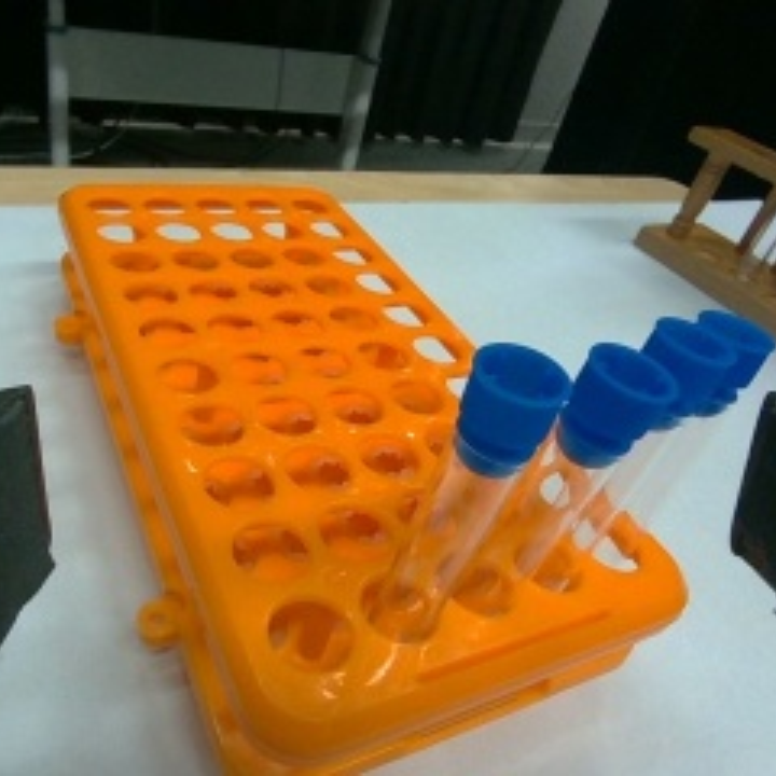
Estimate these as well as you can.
### Would you mind estimating how wide the blue cap seen at (515, 392) is? Use cm.
The real-world width of the blue cap seen at (515, 392) is close to 1.4 cm.

### What is the Euclidean distance between the orange plastic many-holed tube rack seen at (279, 357) and the blue cap seen at (515, 392)? Use cm.
In the real scene, the orange plastic many-holed tube rack seen at (279, 357) and the blue cap seen at (515, 392) are separated by 11.9 cm, point to point.

### What would a ruler say the blue cap seen at (515, 392) is, lengthwise? Use cm.
Taking its longest dimension, the blue cap seen at (515, 392) measures about 2.2 cm.

